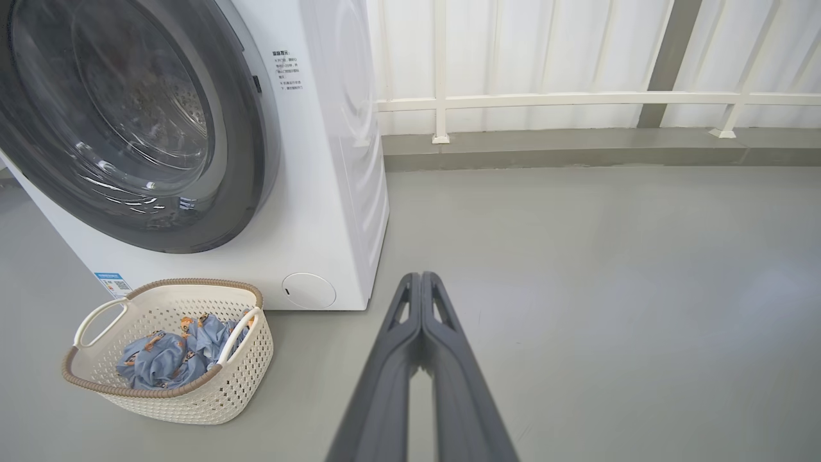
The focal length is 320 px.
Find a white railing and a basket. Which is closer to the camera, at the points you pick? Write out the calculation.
White railing: pixel (739, 98), depth ≈ 108.9 cm
Basket: pixel (209, 400), depth ≈ 44.5 cm
Comparison: 44.5 < 108.9
Closer to the camera: basket
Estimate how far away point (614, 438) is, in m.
0.449
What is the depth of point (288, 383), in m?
0.559
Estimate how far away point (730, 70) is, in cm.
107.5
